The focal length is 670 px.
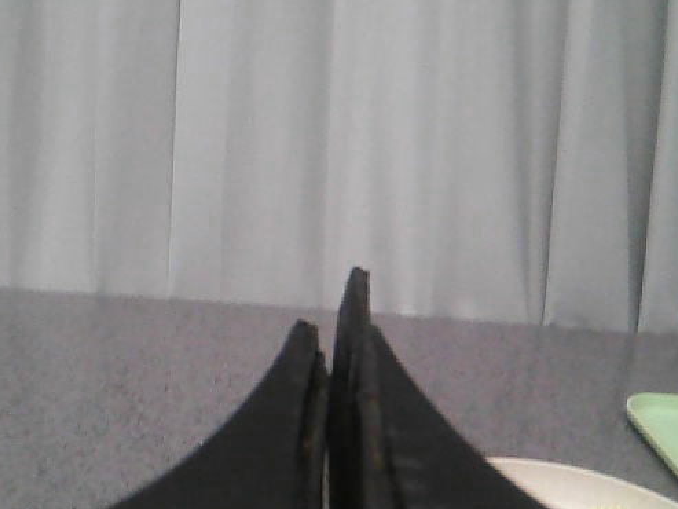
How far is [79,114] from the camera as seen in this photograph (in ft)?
2.471

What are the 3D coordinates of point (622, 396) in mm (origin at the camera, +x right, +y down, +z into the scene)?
(256, 128, 619)

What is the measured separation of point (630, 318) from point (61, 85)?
69.9 cm

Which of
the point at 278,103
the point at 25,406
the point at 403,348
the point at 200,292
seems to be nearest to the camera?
the point at 25,406

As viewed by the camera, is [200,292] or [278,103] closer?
[278,103]

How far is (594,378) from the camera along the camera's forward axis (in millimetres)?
651

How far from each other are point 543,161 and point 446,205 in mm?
118

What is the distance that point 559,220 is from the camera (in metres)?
0.757

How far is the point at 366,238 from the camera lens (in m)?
0.780

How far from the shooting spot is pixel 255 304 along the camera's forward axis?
79.3 centimetres

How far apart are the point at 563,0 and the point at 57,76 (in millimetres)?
557

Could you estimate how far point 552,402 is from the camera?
59.8 centimetres

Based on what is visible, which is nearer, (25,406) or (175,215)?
(25,406)

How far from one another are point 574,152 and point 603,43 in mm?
117

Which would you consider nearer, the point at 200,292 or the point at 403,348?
the point at 403,348

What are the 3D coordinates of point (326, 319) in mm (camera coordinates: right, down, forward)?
(-14, 73, 757)

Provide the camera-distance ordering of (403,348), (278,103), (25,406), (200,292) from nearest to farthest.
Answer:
(25,406) → (403,348) → (278,103) → (200,292)

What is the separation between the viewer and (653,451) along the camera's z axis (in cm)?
52.6

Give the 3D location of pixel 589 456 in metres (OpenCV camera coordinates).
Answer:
(0.186, 0.150, 0.514)

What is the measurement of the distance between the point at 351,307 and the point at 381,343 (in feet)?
0.046

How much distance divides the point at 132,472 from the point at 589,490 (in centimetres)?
29.2

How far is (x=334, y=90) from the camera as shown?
74.2 cm

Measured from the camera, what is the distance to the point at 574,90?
71.8cm
